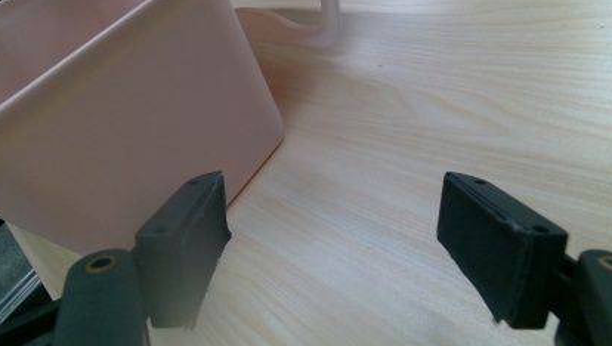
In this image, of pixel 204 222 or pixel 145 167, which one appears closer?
pixel 204 222

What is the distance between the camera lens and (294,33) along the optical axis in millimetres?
322

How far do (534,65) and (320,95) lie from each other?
15.4 centimetres

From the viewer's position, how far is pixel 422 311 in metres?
0.16

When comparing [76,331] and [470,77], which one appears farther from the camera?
[470,77]

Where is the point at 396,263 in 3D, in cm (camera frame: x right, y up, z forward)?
(4.9, -4.9, 17.3)

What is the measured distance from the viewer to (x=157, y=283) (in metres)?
0.07

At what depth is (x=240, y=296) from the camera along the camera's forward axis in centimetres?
18.8

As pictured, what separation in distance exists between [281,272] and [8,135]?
14.0 cm

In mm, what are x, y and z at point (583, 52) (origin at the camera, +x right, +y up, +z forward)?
(185, 81, 214)

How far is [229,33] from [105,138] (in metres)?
0.08

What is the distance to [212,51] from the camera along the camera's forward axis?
170 millimetres

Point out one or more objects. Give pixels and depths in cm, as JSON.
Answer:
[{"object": "box wall", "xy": [124, 127], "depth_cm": 15.0}]

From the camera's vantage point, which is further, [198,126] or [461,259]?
[198,126]

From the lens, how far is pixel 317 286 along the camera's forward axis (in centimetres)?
17.9

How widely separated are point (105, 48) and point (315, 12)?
0.893 feet

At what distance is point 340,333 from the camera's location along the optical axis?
0.529ft

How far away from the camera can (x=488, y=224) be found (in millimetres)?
77
